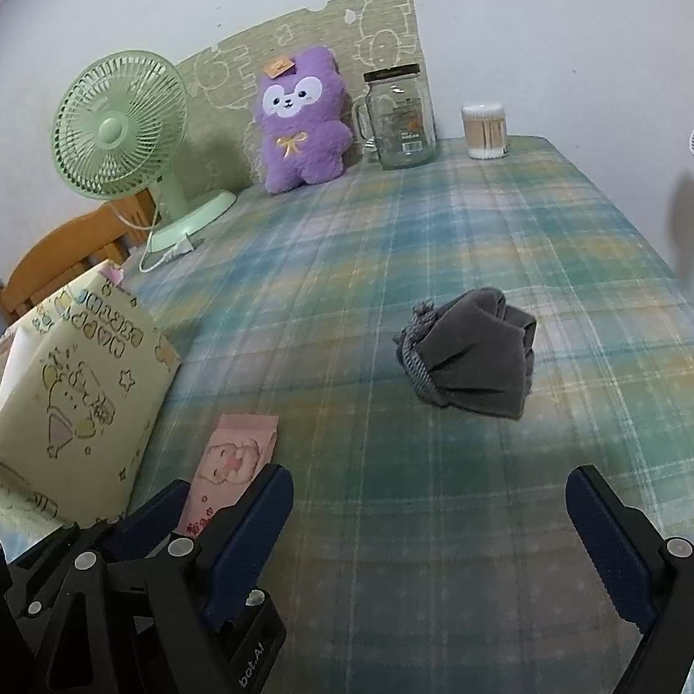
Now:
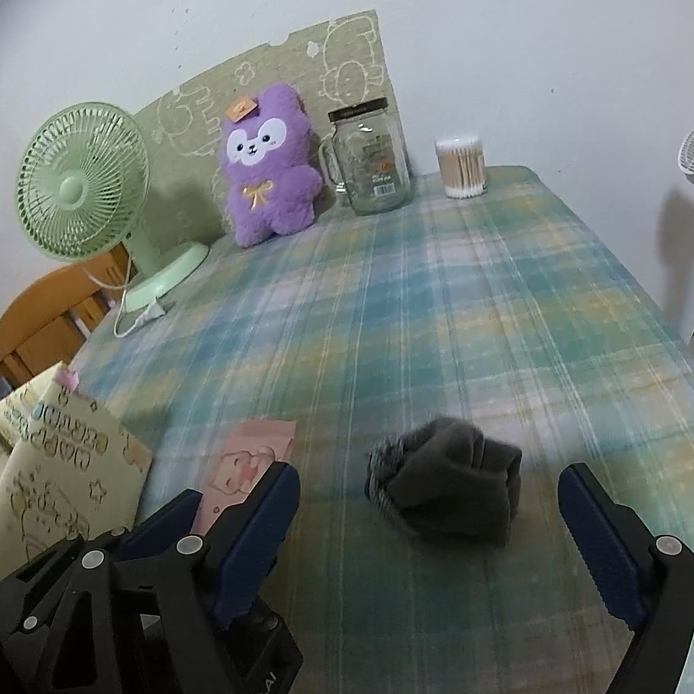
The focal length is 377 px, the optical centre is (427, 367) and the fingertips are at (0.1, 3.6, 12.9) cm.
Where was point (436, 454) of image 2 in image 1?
[468, 304]
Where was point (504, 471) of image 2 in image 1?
[522, 328]
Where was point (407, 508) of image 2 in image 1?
[436, 366]
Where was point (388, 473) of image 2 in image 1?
[421, 331]
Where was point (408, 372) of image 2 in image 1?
[433, 284]
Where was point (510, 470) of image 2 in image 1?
[527, 330]
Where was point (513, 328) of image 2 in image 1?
[527, 257]
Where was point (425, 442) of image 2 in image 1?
[456, 302]
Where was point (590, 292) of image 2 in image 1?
[597, 236]
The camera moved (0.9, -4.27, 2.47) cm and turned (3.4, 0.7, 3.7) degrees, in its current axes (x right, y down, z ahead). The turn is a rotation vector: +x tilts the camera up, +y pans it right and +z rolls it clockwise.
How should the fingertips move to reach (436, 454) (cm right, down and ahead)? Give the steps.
Match in image 1: (468, 304)
Lens distortion: small
Without the rotation = (468, 304) rotated by (-3.4, -0.7, -3.7) degrees = (460, 325)
Parallax in y = 325 − 454 = -129 px
Pixels from centre = 325 − 367 = -42 px
Depth = (focal length × move down − pixels from centre × move ahead) ÷ parallax = (377 × (-4.27) − (-42) × 2.47) ÷ (-129) = (-1609.79 − (-103.74)) ÷ (-129) = -1506.05 ÷ (-129) = 11.7 cm
Right of the camera = (x − centre x) × depth ÷ focal length = (436 − 427) × 11.7 ÷ 377 = 0.3 cm
Down from the camera = (y − centre y) × depth ÷ focal length = (454 − 367) × 11.7 ÷ 377 = 2.7 cm
Offset = (right, down, depth) − fingertips = (0.3, 2.7, 11.7) − (0.1, 3.6, 12.9) = (0.2, -0.9, -1.2) cm
Is that point where the fingertips would close? maybe
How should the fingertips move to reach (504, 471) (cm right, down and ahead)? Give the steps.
Match in image 1: (522, 328)
Lens distortion: small
Without the rotation = (522, 328) rotated by (-3.4, -0.7, -3.7) degrees = (515, 345)
Parallax in y = 345 − 471 = -126 px
Pixels from centre = 345 − 367 = -22 px
Depth = (focal length × move down − pixels from centre × move ahead) ÷ parallax = (377 × (-4.27) − (-22) × 2.47) ÷ (-126) = (-1609.79 − (-54.34)) ÷ (-126) = -1555.45 ÷ (-126) = 12.3 cm
Right of the camera ≈ 2.6 cm
Down from the camera ≈ 3.6 cm
Offset = (right, down, depth) − fingertips = (2.6, 3.6, 12.3) − (0.1, 3.6, 12.9) = (2.5, 0.0, -0.6) cm
Is that point where the fingertips would close? maybe
